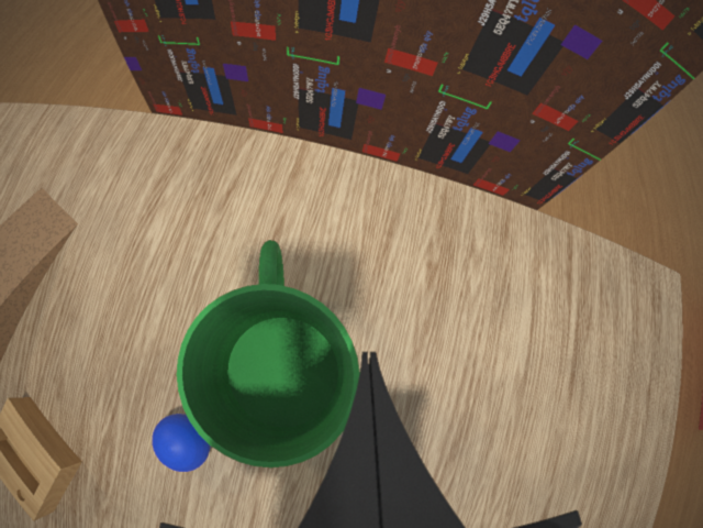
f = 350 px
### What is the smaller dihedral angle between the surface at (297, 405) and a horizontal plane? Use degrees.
0°

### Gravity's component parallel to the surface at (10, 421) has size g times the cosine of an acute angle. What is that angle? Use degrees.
90°

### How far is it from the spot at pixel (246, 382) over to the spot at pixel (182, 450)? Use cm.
7 centimeters

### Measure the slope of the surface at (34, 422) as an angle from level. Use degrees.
90°

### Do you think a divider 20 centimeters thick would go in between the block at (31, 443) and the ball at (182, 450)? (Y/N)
N

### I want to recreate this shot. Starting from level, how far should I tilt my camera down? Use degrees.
72°

